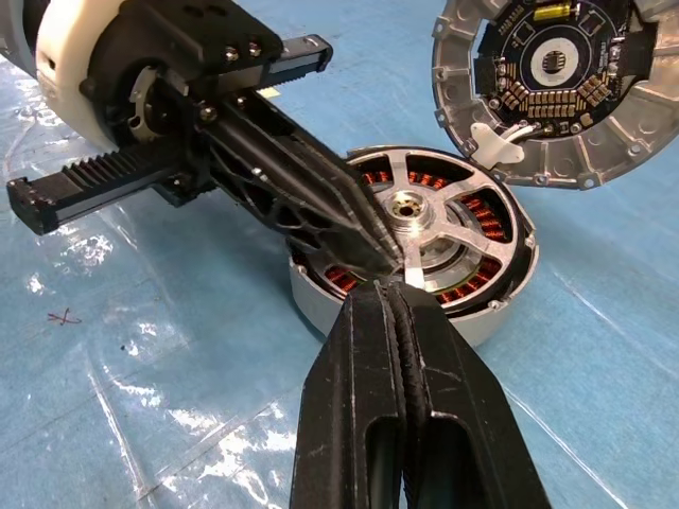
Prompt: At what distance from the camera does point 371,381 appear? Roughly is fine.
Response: Approximately 64 mm

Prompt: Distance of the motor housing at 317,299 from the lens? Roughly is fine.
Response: Approximately 146 mm

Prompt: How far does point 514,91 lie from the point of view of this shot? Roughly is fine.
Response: Approximately 161 mm

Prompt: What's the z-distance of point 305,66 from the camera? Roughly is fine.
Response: Approximately 153 mm

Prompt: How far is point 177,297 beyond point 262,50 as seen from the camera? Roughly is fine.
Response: Approximately 46 mm

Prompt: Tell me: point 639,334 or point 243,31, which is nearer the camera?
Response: Point 243,31

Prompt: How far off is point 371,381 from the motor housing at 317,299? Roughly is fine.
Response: Approximately 83 mm

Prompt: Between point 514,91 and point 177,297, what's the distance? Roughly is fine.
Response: Approximately 157 mm

